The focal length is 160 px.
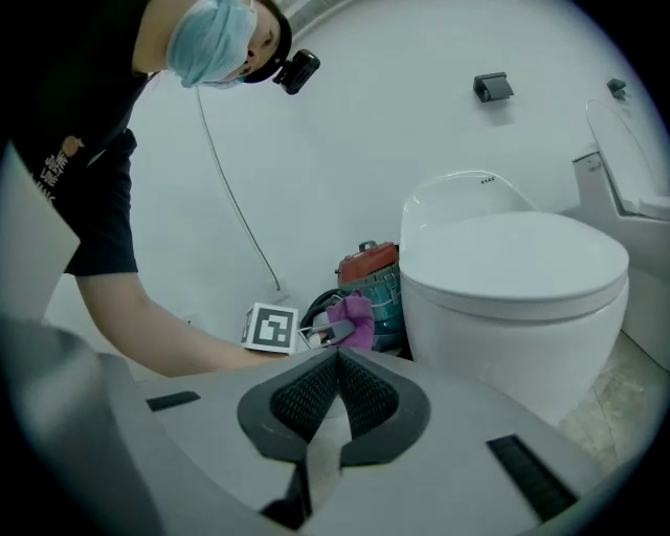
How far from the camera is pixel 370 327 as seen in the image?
308 millimetres

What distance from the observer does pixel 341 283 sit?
0.66 meters

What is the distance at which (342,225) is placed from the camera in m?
1.03

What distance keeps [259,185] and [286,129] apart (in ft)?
1.71

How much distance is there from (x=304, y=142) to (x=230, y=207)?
73.2 centimetres

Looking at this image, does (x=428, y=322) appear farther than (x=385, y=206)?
No

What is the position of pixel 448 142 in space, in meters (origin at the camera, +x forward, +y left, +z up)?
(0.574, -0.561, 0.624)

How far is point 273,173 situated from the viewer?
0.69m

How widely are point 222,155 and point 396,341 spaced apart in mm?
1073

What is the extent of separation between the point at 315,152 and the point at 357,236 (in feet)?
2.15

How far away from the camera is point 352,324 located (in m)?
0.30

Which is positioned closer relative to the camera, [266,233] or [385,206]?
[266,233]

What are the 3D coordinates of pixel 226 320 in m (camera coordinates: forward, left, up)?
(0.462, 0.378, -0.186)

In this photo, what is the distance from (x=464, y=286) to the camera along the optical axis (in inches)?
4.67

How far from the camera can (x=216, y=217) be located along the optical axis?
47.5 cm

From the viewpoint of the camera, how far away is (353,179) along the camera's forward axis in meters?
0.90

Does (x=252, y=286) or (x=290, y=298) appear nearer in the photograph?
(x=252, y=286)

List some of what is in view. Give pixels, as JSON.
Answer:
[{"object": "toilet", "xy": [514, 293]}]
